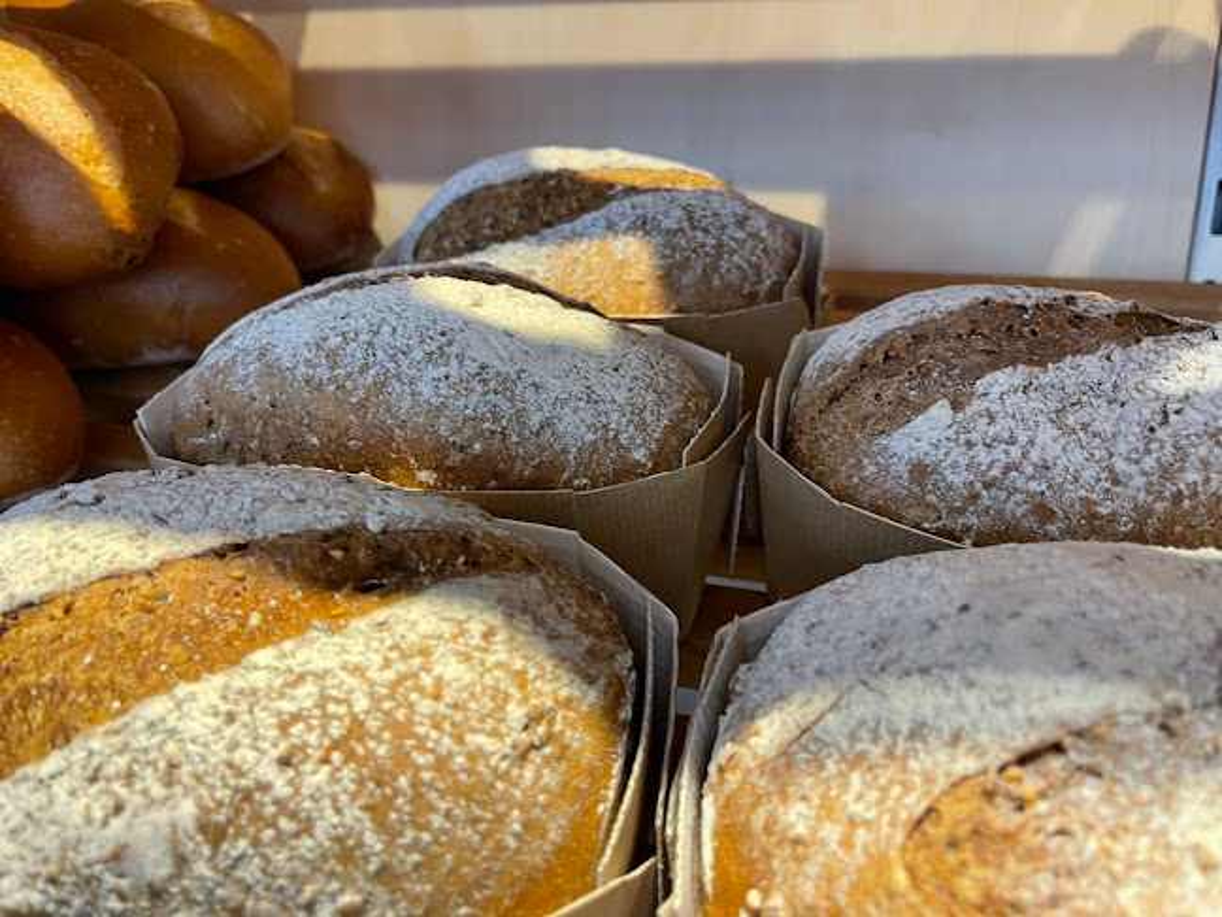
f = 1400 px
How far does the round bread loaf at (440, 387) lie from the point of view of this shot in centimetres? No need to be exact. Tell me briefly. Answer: 43 cm.
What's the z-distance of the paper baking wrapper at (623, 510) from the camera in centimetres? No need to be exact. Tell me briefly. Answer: Close to 42 cm.
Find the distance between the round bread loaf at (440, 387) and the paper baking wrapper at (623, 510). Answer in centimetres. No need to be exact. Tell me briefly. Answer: Straight line: 7 cm.
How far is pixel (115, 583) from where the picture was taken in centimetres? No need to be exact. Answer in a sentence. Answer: That's 34 cm.
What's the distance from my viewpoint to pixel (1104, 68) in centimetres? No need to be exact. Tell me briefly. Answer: Depth: 64 cm.
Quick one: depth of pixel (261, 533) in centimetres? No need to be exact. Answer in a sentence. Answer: Its depth is about 36 cm.
